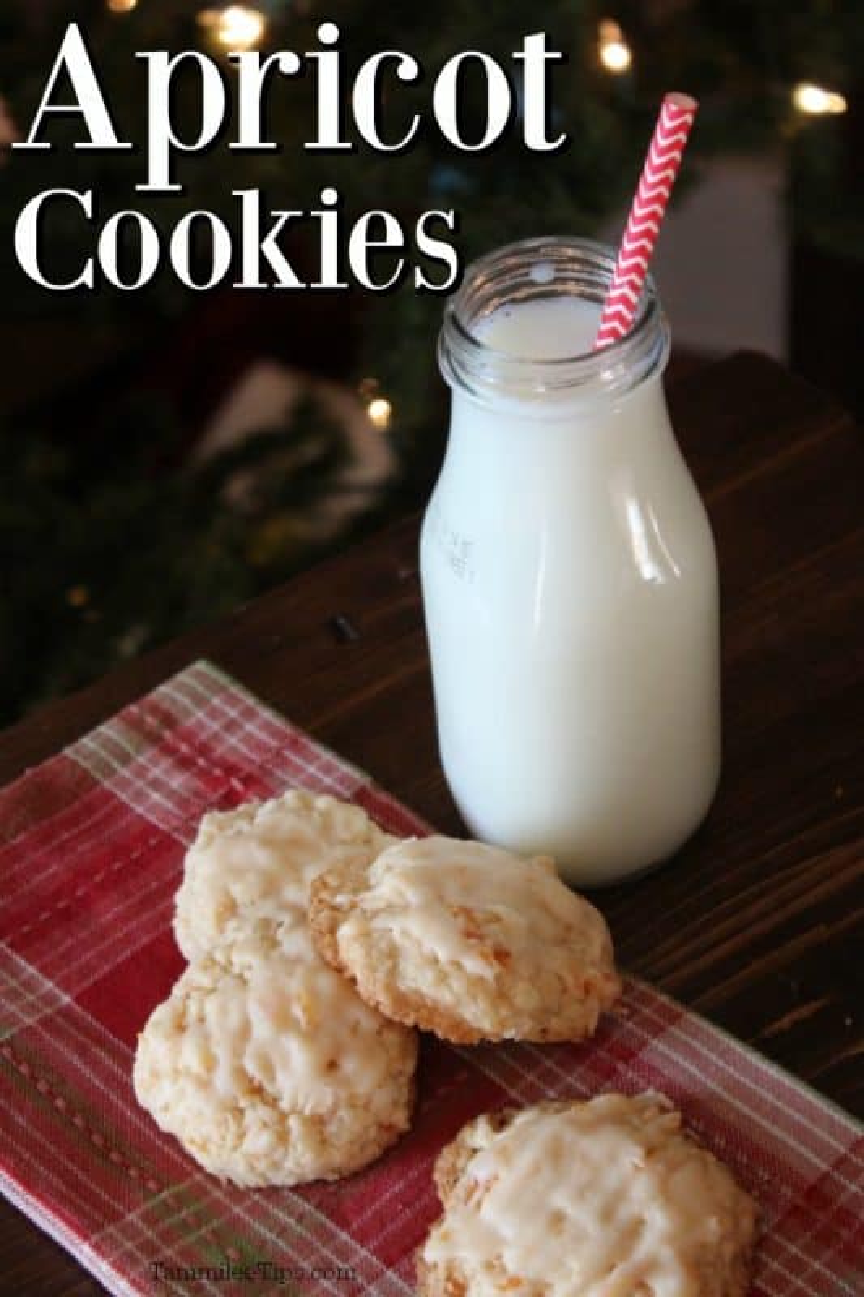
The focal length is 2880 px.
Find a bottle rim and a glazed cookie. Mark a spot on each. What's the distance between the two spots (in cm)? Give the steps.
Bottle rim: pixel (545, 282), depth ≈ 63.1 cm
Glazed cookie: pixel (466, 941), depth ≈ 61.0 cm
Difference in the image plane ≈ 14.3 cm
Depth difference = 63.1 − 61.0 = 2.1 cm
Straight-line distance = √(difference in the image plane² + depth difference²) = √(14.3² + 2.1²) = 14.5 cm
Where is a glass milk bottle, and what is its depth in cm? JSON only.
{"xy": [568, 574], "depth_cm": 62.6}
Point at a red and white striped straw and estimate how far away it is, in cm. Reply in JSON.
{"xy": [645, 218], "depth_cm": 59.2}
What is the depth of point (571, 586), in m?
0.627
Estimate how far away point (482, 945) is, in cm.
61.0
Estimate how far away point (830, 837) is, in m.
0.687
